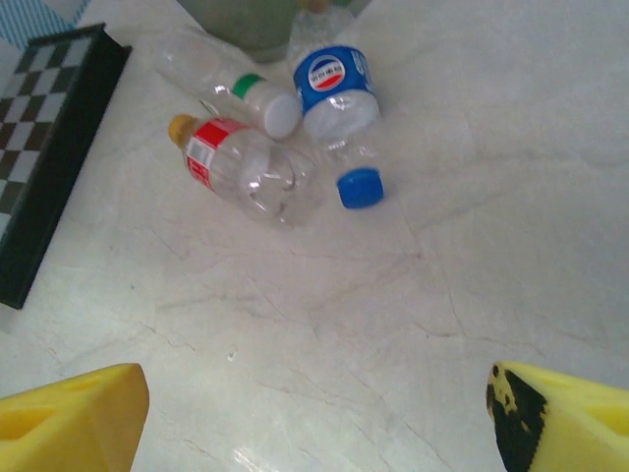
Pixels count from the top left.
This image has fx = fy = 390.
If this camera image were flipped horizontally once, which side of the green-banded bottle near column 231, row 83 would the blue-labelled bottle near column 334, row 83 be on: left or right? left
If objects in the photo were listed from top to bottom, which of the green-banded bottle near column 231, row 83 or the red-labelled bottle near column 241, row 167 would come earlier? the green-banded bottle
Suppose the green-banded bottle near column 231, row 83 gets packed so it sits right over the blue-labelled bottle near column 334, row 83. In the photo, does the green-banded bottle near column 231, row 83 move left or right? right
